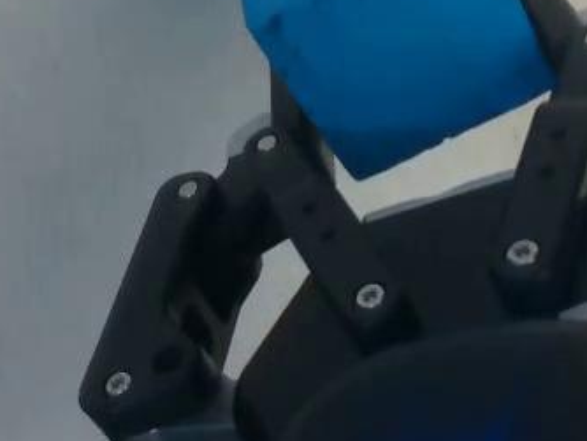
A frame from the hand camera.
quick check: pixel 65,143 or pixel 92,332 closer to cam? pixel 65,143
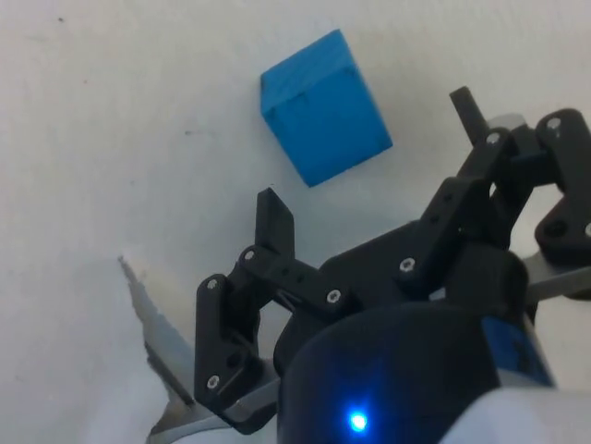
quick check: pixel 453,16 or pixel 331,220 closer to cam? pixel 453,16
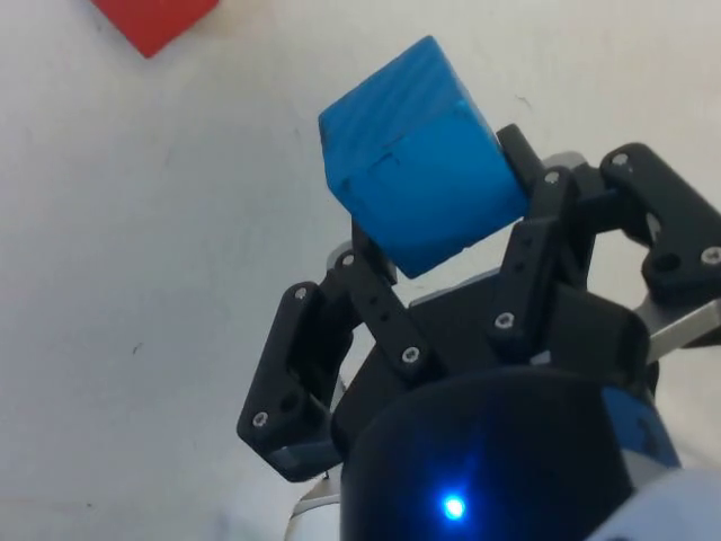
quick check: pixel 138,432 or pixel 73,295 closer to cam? pixel 73,295
